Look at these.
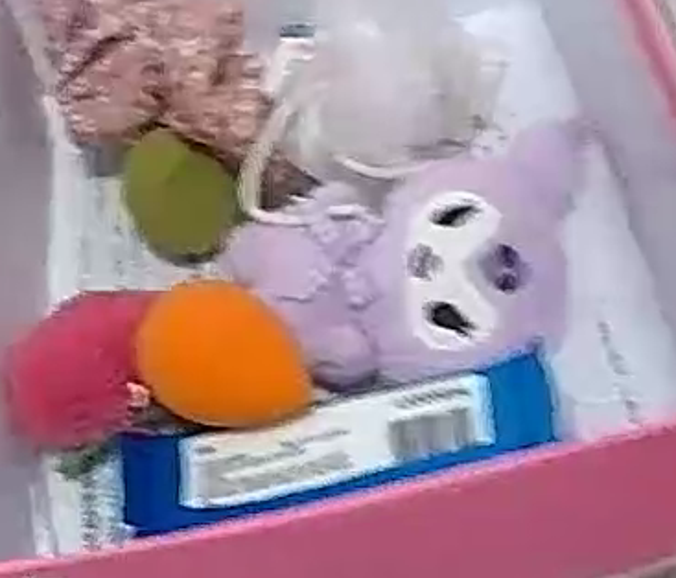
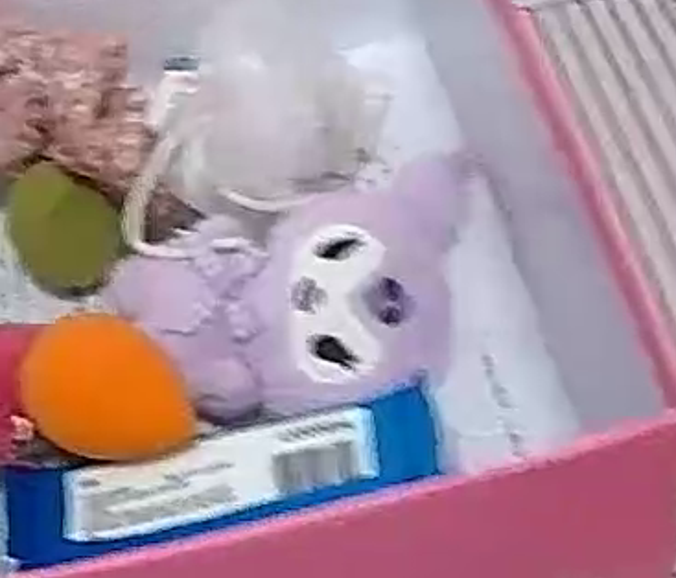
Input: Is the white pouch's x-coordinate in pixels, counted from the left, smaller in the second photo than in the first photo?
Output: yes
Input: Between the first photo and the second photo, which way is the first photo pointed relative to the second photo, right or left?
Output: left
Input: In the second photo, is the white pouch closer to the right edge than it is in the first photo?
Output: no
